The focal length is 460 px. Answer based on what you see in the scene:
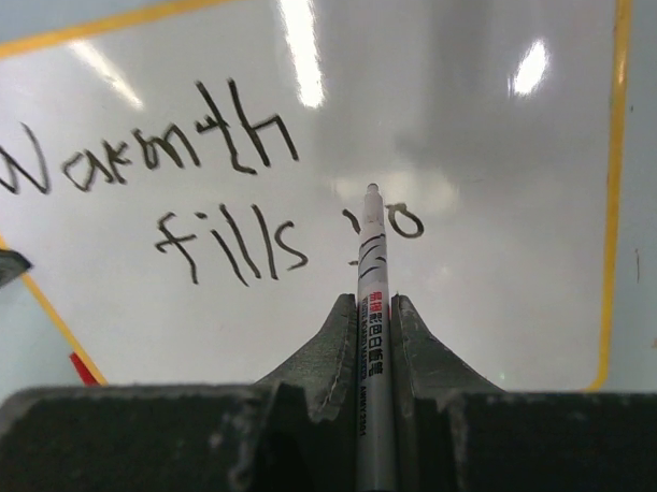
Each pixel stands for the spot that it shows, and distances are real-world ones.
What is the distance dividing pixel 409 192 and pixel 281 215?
6.9 centimetres

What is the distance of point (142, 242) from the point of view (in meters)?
0.27

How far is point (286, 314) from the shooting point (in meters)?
0.28

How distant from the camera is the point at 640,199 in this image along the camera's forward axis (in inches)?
13.09

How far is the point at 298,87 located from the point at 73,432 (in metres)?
0.20

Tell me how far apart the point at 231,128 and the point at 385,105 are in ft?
0.25

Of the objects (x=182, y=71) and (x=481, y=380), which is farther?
(x=182, y=71)

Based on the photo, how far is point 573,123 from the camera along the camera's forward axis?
203mm

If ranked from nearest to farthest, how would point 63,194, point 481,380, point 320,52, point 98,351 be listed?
point 481,380 → point 320,52 → point 63,194 → point 98,351

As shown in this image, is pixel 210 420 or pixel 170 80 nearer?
pixel 210 420

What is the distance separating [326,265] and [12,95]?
0.567 feet

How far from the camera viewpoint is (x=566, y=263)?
23.9 centimetres

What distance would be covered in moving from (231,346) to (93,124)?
0.494 feet

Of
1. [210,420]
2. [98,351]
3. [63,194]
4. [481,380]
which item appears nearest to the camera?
[210,420]

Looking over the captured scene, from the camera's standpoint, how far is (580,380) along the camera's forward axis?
0.918 ft

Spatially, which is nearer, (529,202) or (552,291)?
(529,202)

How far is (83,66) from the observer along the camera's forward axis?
22.5 cm

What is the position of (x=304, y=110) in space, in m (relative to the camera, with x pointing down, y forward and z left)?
(-0.064, 0.221, 0.010)

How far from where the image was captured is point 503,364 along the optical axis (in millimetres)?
281

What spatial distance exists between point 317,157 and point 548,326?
16.6 cm

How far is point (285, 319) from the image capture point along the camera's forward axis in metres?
0.29

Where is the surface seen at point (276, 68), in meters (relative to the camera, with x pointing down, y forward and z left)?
(-0.080, 0.213, 0.023)

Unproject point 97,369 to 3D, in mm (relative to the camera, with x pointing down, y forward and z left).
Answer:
(85, 335, 158)
